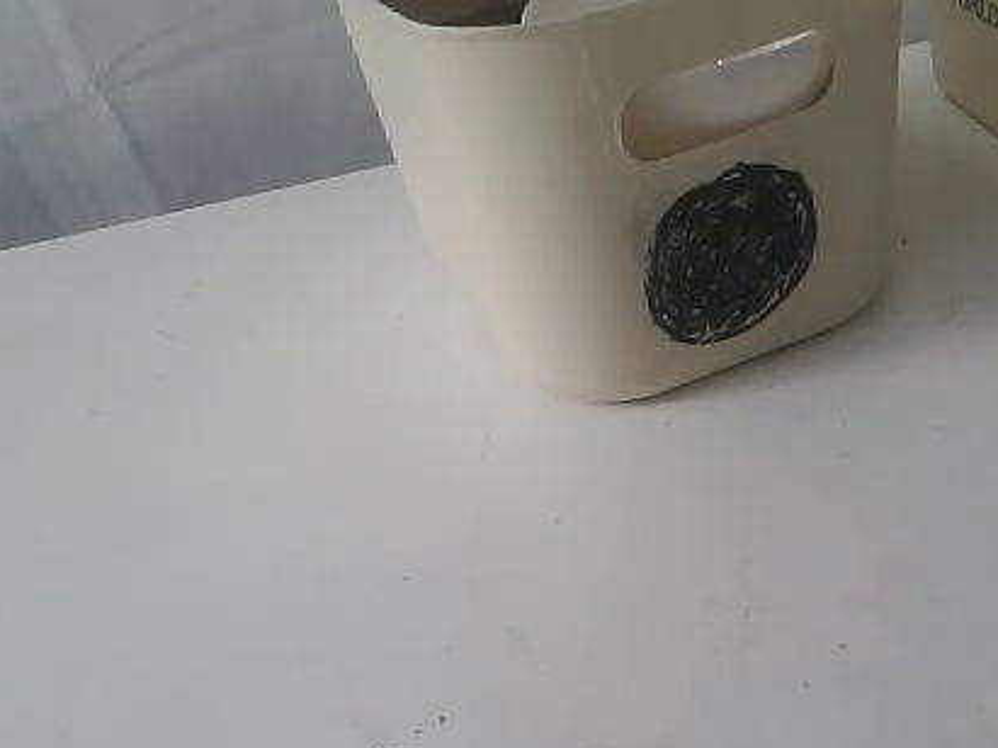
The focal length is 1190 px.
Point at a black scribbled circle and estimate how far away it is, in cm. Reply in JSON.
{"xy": [732, 248], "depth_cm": 41.9}
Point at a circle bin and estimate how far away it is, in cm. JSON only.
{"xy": [634, 261], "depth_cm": 40.8}
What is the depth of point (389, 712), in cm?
34.3
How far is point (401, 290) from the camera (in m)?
0.565
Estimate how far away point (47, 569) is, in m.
0.430
